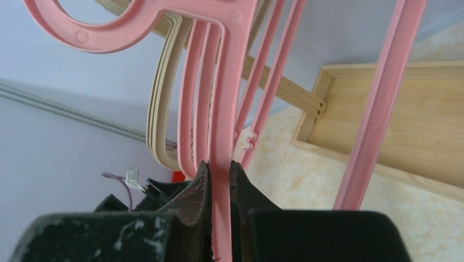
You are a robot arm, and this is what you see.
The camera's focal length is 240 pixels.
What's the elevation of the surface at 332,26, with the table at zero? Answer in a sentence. Its height is 0.15 metres.
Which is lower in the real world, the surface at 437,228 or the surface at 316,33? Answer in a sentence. It's the surface at 437,228.
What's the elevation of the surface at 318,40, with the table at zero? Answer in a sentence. It's 0.13 metres up.
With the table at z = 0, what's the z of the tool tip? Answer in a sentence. The drop is 0.46 metres.
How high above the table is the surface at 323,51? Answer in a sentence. Its height is 0.09 metres.
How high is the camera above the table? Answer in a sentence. The camera is at 0.55 metres.
